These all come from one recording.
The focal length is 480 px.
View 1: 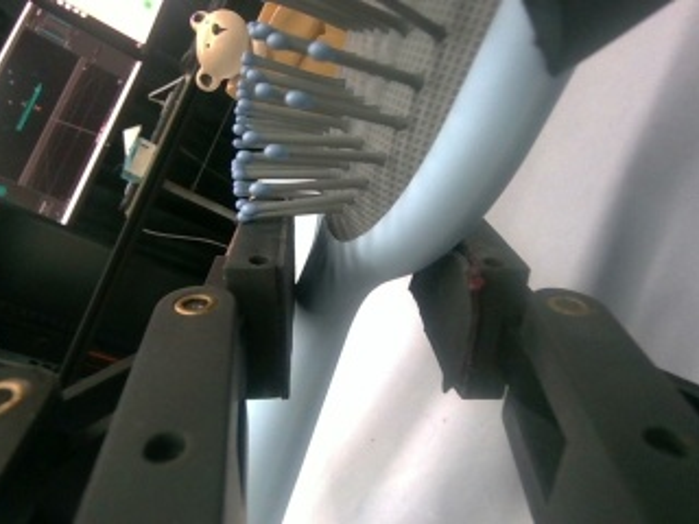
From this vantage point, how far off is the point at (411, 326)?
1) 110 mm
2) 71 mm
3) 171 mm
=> 3) 171 mm
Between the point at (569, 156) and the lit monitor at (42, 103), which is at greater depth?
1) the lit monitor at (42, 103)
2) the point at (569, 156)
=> 1) the lit monitor at (42, 103)
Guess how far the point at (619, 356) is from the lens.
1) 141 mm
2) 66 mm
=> 2) 66 mm
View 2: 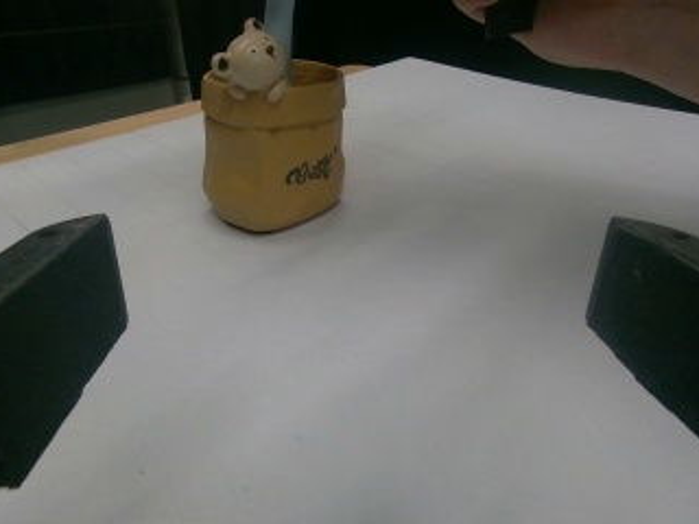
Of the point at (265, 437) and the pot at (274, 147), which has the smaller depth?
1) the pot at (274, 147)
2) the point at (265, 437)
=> 2) the point at (265, 437)
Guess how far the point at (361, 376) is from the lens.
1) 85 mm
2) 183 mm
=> 2) 183 mm
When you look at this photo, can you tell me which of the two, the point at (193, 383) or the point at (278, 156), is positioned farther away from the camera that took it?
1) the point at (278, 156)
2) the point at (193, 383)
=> 1) the point at (278, 156)
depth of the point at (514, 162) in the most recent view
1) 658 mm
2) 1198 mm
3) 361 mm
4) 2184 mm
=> 3) 361 mm
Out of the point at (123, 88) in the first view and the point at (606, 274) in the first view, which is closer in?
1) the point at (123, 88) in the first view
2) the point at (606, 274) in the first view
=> 2) the point at (606, 274) in the first view
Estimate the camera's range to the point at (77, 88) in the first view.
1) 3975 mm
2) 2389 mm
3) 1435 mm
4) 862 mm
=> 3) 1435 mm
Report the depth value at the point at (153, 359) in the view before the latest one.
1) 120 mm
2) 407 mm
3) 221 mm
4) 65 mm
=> 4) 65 mm
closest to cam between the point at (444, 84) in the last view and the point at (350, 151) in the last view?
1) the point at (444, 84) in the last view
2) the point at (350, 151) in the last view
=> 2) the point at (350, 151) in the last view
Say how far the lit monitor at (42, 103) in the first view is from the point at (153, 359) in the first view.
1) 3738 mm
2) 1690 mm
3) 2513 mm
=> 2) 1690 mm
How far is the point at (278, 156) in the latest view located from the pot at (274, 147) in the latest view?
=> 5 mm.
